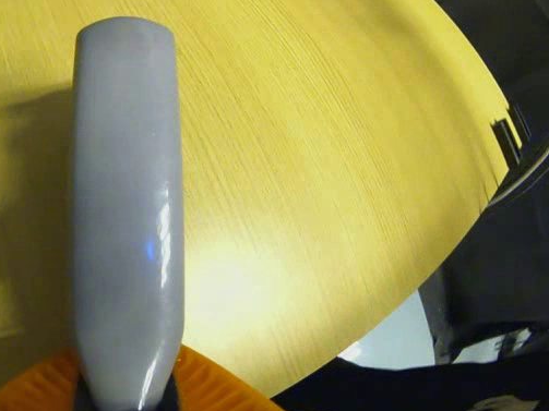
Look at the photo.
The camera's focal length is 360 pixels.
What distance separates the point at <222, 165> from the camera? 19.1 centimetres
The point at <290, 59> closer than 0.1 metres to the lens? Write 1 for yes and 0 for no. 0
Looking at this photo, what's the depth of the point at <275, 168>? 21.0 centimetres
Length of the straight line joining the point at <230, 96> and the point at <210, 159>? 5.2 centimetres
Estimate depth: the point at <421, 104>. 33.5 centimetres
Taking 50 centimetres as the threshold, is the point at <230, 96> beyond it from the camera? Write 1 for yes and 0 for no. 0
